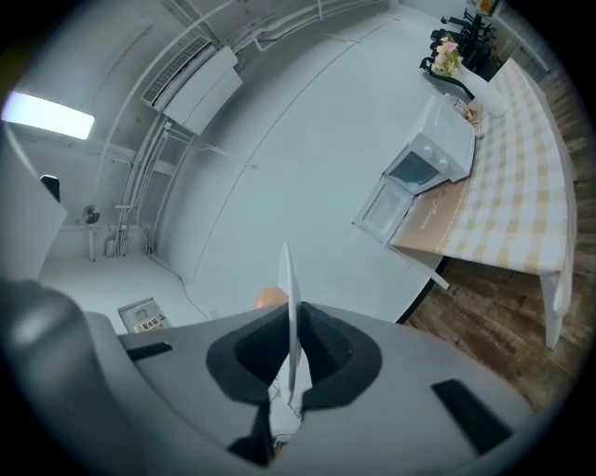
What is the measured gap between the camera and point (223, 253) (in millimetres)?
1392

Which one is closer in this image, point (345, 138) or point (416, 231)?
point (416, 231)

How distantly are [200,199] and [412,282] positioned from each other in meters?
2.351

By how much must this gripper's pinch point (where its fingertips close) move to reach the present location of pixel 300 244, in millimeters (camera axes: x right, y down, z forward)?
(31, 28, 1099)

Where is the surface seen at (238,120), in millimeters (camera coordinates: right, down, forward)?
(-705, -1377, 1341)

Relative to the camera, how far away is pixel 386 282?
3.425ft

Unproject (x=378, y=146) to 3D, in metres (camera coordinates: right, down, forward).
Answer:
(0.711, -0.777, 1.015)

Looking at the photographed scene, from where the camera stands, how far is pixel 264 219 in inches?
50.32

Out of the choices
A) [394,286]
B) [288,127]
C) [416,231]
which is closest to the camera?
[416,231]

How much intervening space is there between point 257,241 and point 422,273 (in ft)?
5.009

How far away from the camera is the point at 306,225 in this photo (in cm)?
118.8

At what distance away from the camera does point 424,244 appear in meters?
0.443

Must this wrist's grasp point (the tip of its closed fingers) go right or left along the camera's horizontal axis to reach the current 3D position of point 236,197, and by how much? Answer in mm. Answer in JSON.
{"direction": "left", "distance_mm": 621}

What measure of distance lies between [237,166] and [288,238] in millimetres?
937

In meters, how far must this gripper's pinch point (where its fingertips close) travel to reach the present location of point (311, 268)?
1.116

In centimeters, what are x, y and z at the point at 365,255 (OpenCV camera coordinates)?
(55.7, 16.9, 108.2)

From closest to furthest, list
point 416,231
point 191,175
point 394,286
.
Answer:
point 416,231, point 394,286, point 191,175

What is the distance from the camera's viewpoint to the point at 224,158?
138.0 centimetres

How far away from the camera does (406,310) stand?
3.293ft

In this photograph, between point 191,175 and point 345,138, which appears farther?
point 191,175

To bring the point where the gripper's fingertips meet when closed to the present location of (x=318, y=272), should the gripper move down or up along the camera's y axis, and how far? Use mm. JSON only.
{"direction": "down", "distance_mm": 276}

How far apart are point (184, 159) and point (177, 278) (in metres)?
1.634

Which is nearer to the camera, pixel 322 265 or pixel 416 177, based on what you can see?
pixel 416 177

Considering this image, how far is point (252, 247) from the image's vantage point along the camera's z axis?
4.297ft

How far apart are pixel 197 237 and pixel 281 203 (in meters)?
1.124

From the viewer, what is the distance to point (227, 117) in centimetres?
138.4

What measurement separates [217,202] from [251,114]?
1.103m
